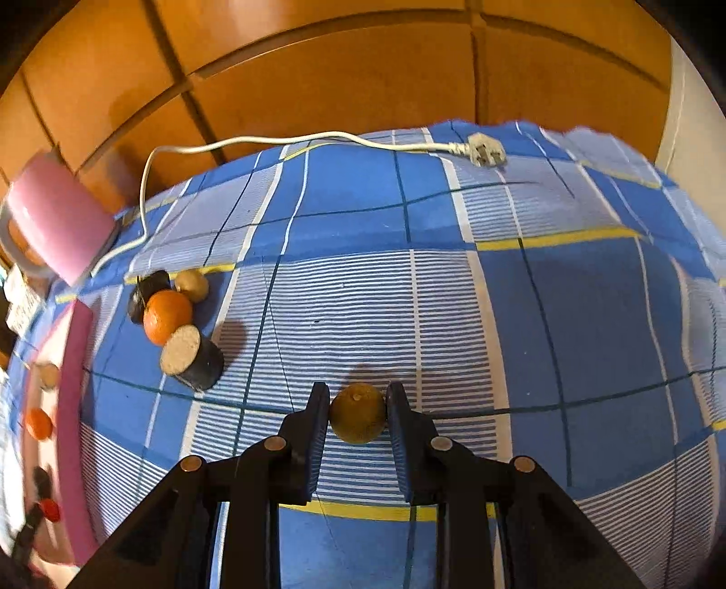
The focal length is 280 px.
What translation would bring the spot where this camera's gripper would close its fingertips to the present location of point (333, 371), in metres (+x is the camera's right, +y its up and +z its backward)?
(-0.013, 0.007, -0.014)

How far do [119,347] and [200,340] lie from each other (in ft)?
0.453

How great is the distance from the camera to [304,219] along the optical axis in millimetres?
217

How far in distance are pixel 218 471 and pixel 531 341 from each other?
0.496 feet

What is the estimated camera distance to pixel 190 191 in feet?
1.032

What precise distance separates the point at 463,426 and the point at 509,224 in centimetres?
13.7

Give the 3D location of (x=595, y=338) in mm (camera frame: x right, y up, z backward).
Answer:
(138, -13, -117)

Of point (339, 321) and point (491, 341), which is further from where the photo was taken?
point (339, 321)

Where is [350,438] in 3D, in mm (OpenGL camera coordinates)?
(-2, -52, -110)

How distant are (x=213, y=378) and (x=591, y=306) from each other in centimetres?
23.6

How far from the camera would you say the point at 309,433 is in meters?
0.082

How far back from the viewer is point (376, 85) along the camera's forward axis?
0.256m

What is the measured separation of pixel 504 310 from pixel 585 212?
0.106 meters

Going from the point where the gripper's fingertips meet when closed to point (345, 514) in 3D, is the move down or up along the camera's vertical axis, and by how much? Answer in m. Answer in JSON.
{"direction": "down", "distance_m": 0.054}

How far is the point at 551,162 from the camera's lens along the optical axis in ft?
0.691

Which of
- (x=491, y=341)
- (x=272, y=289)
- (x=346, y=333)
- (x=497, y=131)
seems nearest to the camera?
(x=491, y=341)

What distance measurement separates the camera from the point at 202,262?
219 millimetres

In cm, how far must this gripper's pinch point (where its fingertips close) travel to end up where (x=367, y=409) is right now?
2.2

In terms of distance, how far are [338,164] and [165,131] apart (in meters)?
0.321

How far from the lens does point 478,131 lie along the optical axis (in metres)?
0.267

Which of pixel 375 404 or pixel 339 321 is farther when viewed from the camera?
pixel 339 321

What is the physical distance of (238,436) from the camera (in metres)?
0.131

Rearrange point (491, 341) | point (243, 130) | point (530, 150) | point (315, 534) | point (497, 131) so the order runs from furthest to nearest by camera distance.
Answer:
1. point (243, 130)
2. point (497, 131)
3. point (530, 150)
4. point (491, 341)
5. point (315, 534)

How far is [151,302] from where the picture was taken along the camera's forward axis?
156 millimetres

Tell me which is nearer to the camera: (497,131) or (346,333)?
(346,333)

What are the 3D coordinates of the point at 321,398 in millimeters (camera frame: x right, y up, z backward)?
(-13, -32, -104)

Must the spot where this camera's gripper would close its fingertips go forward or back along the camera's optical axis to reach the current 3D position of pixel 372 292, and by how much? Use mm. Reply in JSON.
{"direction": "forward", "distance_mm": 37}
